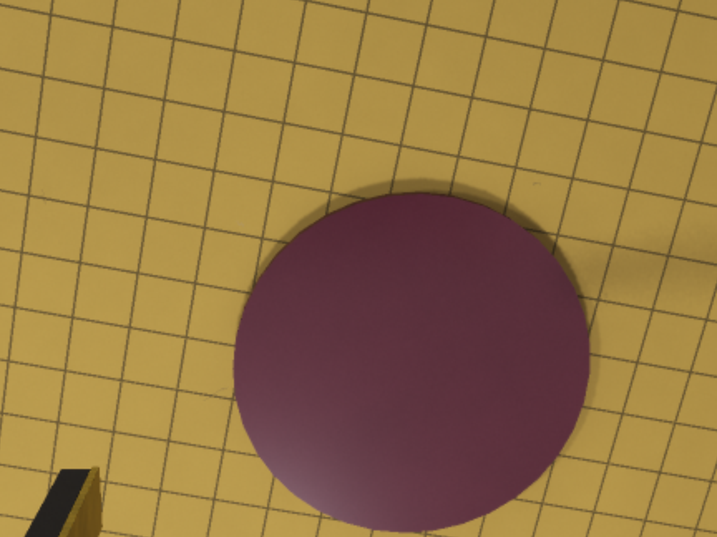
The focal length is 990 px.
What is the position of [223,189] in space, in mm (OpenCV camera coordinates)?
(-35, -21, 258)

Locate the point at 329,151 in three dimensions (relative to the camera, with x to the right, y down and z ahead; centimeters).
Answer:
(-0.8, -3.0, 25.8)

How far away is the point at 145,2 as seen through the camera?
0.246 meters

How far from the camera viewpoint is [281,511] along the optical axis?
28.1 cm

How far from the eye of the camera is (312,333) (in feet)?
0.870

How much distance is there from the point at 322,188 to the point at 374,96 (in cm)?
2.7

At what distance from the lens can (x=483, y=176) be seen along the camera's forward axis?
26.2 centimetres

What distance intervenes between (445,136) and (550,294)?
0.166 ft

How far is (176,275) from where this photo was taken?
26.3 centimetres

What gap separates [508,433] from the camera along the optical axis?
0.905 ft

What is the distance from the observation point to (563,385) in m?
0.274

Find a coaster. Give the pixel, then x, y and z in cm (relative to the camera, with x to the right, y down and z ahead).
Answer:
[410,362], at (1.4, 2.5, 26.9)

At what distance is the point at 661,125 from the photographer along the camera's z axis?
26.2 centimetres
